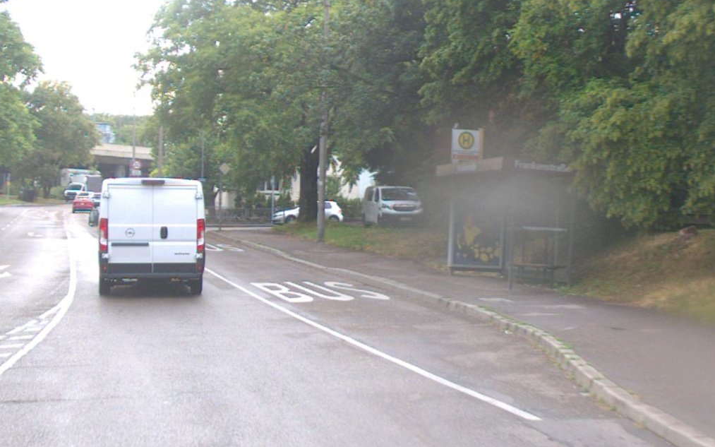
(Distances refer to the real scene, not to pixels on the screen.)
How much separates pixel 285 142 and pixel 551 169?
2793cm

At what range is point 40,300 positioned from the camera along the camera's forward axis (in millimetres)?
21230

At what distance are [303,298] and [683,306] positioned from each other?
730cm

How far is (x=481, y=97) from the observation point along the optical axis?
32882mm

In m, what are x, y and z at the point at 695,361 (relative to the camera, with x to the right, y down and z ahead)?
(3.66, 1.42, 12.18)

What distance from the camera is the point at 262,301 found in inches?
835

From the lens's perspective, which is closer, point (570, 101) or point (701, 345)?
point (701, 345)

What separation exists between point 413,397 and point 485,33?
18695 millimetres

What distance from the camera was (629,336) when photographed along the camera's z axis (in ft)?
47.9

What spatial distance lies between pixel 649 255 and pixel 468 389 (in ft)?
43.7

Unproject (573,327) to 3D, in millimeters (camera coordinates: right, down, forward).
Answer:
(3029, 1387, 15871)

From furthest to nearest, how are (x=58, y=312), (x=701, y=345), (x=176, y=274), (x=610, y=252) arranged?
(x=610, y=252) > (x=176, y=274) > (x=58, y=312) > (x=701, y=345)

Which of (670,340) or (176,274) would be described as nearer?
(670,340)

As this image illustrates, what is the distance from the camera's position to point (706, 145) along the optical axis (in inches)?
751

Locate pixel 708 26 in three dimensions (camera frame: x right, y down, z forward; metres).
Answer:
(5.44, -2.91, 17.50)

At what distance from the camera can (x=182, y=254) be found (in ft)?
71.2

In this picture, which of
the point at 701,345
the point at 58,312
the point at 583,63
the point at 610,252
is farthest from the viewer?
the point at 583,63

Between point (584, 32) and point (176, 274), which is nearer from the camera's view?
point (176, 274)

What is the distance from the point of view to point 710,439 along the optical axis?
305 inches

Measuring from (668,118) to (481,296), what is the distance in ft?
14.9

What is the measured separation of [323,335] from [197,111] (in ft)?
119

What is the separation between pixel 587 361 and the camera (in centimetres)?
1200

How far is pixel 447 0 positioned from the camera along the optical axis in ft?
98.3
